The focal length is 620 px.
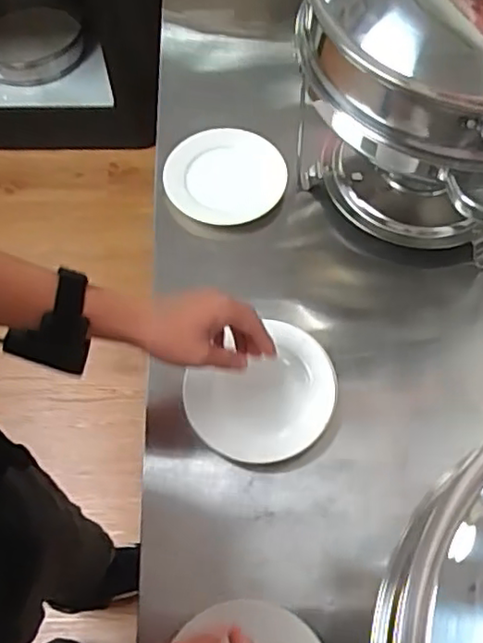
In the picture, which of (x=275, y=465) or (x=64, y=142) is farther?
(x=64, y=142)

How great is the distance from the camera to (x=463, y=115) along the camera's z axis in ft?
1.66

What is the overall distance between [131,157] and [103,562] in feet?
4.29

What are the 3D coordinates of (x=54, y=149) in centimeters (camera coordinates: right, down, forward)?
(-58.1, -54.0, 196.6)

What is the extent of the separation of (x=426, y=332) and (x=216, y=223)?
15.37 inches

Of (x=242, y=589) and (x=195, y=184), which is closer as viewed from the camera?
(x=242, y=589)

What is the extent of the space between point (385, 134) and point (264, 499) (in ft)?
1.25

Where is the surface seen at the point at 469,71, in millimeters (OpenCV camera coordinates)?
(206, -226, 546)

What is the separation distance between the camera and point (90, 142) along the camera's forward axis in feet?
6.33

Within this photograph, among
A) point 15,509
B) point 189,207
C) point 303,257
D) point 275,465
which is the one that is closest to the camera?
point 15,509

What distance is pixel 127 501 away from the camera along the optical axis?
1461 millimetres

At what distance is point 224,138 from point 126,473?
92.1cm

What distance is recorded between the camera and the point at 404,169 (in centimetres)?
58.2

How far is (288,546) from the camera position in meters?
0.61

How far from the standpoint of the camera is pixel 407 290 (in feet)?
3.14

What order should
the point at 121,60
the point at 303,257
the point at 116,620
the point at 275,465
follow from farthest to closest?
the point at 121,60
the point at 116,620
the point at 303,257
the point at 275,465

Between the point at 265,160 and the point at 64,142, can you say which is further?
the point at 64,142

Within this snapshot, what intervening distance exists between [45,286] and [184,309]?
0.375 ft

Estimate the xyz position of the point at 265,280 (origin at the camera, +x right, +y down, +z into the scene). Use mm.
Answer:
(39, -67, 1006)

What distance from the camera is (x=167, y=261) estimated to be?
2.759 feet

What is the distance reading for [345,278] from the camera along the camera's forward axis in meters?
0.98

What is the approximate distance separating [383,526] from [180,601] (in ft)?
0.66

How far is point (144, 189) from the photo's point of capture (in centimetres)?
191.7
